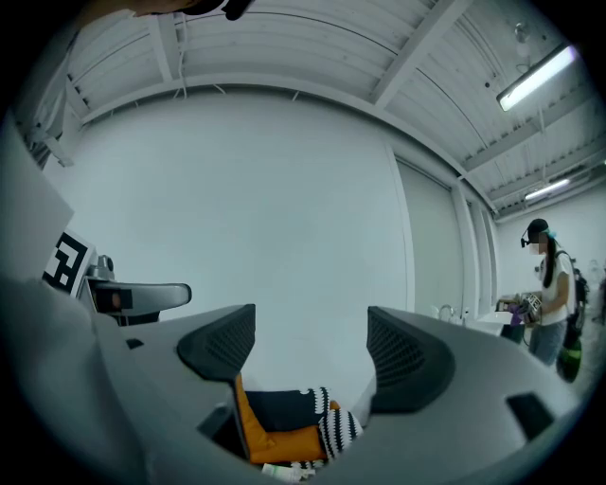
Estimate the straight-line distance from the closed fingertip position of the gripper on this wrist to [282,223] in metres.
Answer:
0.606

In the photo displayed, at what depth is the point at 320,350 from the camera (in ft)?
1.943

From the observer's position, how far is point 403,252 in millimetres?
847

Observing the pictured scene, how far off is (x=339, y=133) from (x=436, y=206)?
4.734 ft

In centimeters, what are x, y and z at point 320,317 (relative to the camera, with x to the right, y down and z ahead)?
(5.5, 37.9, 63.1)

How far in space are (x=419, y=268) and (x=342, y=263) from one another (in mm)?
891

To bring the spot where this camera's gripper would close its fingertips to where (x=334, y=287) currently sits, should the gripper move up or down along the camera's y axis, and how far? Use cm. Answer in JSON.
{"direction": "down", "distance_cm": 18.9}

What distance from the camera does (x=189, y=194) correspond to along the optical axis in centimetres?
59.0

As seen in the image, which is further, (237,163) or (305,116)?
(305,116)

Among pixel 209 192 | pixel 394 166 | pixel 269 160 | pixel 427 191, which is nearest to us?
pixel 209 192

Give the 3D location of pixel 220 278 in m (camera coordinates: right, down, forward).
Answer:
(-0.393, 0.174, 0.558)

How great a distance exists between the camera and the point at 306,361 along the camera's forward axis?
564mm

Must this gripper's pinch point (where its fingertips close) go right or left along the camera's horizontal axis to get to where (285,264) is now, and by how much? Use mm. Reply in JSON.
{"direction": "left", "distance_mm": 102}

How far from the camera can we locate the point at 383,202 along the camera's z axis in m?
0.891

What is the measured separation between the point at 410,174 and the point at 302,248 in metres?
1.565

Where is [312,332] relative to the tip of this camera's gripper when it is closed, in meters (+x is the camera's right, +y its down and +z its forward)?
(0.025, 0.395, 0.499)

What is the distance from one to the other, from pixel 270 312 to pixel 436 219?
6.239 ft

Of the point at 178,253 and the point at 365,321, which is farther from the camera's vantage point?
the point at 365,321

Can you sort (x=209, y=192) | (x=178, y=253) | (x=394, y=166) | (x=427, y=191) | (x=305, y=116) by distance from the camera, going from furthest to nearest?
(x=427, y=191)
(x=394, y=166)
(x=305, y=116)
(x=209, y=192)
(x=178, y=253)

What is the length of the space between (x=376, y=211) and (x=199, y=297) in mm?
1071

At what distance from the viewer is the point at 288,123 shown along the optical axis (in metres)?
0.850

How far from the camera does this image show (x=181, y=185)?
1.919ft

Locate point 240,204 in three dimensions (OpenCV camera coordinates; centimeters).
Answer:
(-33.5, -17.1, 65.2)

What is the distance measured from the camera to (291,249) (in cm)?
66.8

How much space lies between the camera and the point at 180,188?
581 millimetres

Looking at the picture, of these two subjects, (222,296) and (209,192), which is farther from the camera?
(209,192)

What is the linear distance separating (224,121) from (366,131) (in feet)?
3.830
